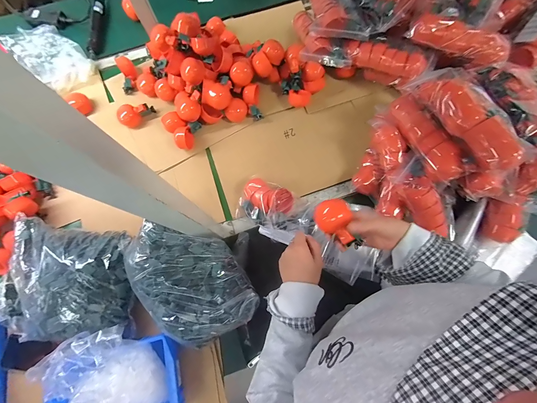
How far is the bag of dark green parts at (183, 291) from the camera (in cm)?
47.7
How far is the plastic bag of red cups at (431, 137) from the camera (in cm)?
54.7
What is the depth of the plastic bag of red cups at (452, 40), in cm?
59.5
